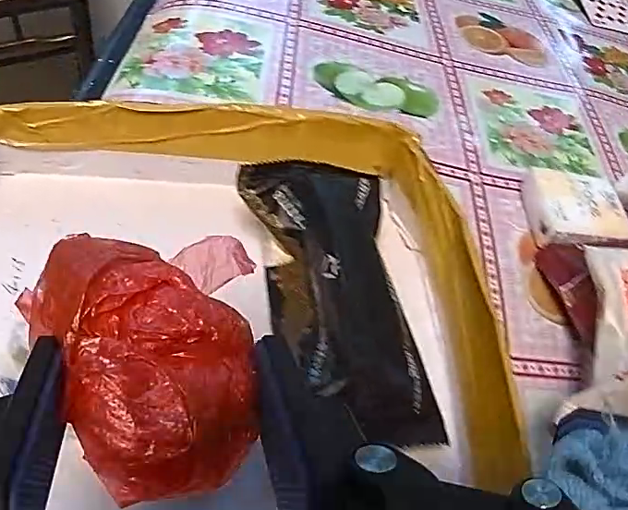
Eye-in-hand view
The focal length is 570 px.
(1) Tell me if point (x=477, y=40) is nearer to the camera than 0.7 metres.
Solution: yes
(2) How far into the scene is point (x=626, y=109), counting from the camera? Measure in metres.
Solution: 0.426 metres
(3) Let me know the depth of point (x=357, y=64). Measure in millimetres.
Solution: 383 millimetres
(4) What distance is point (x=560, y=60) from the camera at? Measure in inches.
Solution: 17.9 inches
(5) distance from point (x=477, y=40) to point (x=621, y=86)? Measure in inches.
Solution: 5.8 inches
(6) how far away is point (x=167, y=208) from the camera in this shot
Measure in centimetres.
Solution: 26.9 centimetres
